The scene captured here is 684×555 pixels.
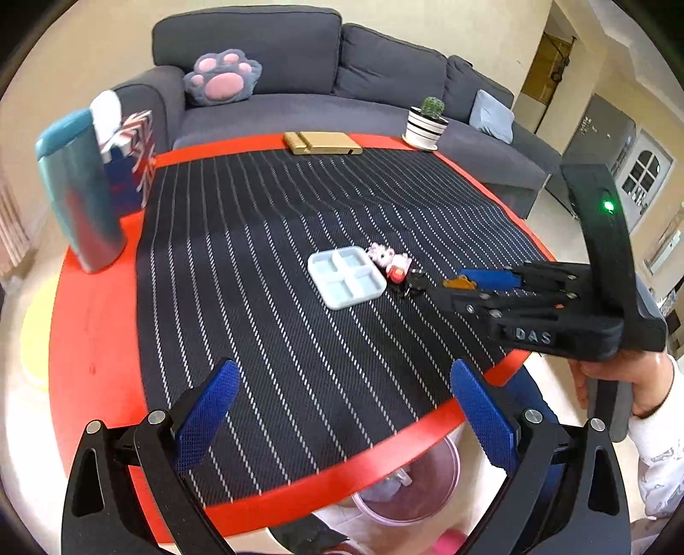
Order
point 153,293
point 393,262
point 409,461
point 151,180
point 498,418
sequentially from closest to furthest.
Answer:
point 498,418 < point 409,461 < point 153,293 < point 393,262 < point 151,180

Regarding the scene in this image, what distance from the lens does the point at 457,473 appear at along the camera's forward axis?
0.368 metres

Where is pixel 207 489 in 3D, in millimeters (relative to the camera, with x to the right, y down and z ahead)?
(-87, 127, 112)

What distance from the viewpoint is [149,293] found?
18.6 cm

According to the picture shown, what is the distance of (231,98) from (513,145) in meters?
1.782

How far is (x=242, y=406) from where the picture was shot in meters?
0.155

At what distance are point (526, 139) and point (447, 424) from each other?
78.54 inches

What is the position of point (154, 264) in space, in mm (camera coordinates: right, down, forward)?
(-179, -23, 200)

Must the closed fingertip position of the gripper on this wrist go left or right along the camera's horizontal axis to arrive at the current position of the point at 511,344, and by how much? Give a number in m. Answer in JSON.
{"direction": "right", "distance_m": 0.092}

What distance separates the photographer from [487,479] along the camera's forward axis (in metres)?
0.527

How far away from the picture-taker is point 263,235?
249mm

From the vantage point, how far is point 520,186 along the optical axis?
3.992 feet

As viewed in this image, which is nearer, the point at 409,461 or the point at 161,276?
the point at 409,461

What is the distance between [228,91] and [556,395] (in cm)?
166.9

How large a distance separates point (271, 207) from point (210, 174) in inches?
4.95

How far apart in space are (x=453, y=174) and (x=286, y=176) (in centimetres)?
35.8

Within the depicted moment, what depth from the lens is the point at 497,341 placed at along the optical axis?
0.128 m

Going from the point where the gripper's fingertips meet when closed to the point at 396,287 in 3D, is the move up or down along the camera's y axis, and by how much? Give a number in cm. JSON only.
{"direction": "up", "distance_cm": 3.6}

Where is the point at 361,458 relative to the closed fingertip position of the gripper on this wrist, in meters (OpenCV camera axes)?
(0.011, 0.078, 0.018)

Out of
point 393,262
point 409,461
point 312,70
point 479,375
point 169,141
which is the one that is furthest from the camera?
point 312,70

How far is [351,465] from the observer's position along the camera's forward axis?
145 millimetres

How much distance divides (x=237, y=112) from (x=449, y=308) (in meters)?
0.808

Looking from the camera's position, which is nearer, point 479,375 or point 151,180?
point 479,375

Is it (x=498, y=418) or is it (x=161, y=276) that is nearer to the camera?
(x=498, y=418)

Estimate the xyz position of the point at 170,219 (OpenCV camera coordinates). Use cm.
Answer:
(-19.8, -8.0, 24.5)

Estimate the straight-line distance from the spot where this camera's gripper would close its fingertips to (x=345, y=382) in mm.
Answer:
60

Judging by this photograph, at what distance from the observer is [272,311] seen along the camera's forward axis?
8.10 inches
